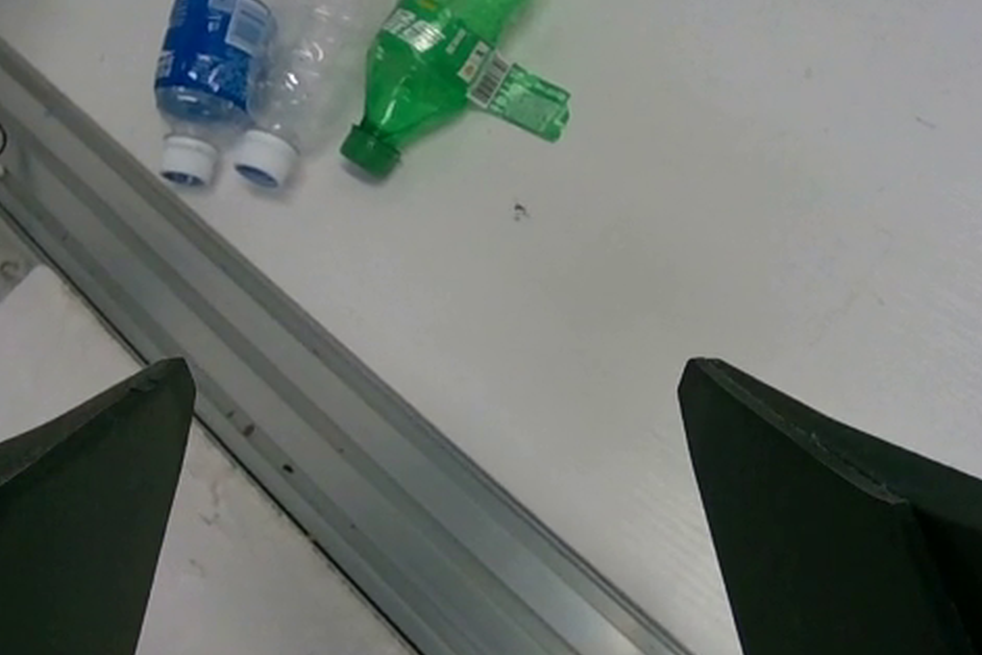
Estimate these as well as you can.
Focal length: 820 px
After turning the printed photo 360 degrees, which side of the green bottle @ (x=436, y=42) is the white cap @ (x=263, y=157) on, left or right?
left
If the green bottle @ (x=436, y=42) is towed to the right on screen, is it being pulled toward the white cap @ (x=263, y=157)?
no
